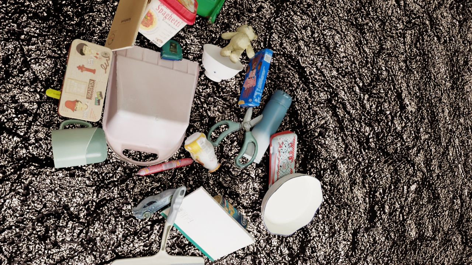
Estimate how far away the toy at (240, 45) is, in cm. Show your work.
Edges: (238, 27), (238, 61)
Physical span: about 9.0 cm
Apparent span = 61 - 27 = 34 px
Focal length: about 340 px
Distance from the camera = focal length * physical span / apparent span = 340 * 9.0 / 34 = 90.0 cm
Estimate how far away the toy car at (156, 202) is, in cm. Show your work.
Edges: (135, 217), (175, 188)
Physical span: about 12.3 cm
Apparent span = sqrt((175 - 135)^2 + (217 - 188)^2) = 49 px
Distance from the camera = focal length * physical span / apparent span = 340 * 12.3 / 49 = 85.3 cm
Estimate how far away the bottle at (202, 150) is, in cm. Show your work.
Edges: (190, 135), (216, 170)
Physical span: about 11.3 cm
Apparent span = sqrt((216 - 190)^2 + (170 - 135)^2) = 44 px
Distance from the camera = focal length * physical span / apparent span = 340 * 11.3 / 44 = 87.3 cm
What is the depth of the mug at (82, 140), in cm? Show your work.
Edges: (51, 144), (106, 144)
Physical span: about 12.3 cm
Apparent span = 106 - 51 = 55 px
Distance from the camera = focal length * physical span / apparent span = 340 * 12.3 / 55 = 76.0 cm
